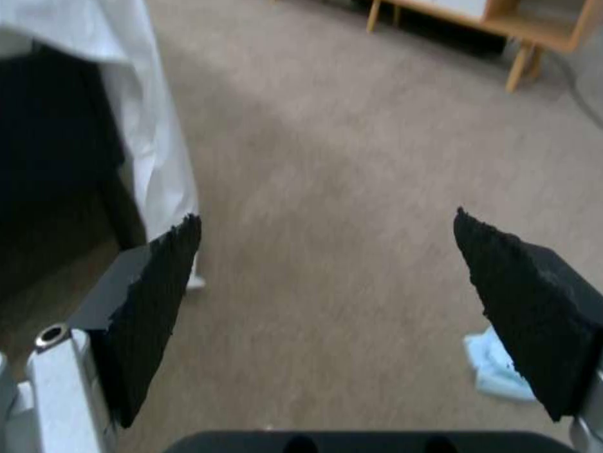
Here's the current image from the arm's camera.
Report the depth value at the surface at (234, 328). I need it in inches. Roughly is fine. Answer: approx. 21 in
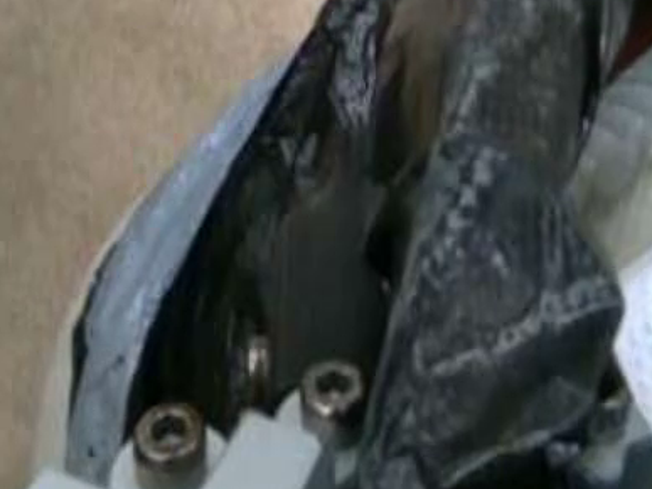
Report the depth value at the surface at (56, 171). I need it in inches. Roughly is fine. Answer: approx. 23 in
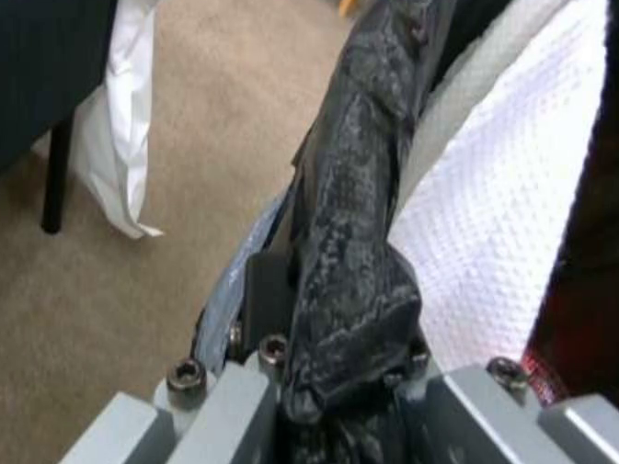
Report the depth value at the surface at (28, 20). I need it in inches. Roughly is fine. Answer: approx. 14 in
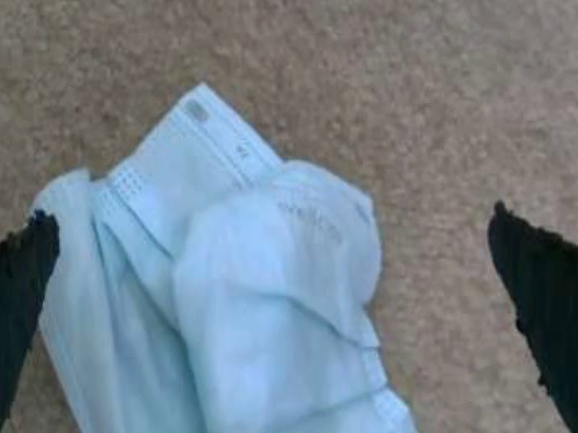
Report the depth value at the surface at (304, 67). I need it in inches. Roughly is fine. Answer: approx. 8 in
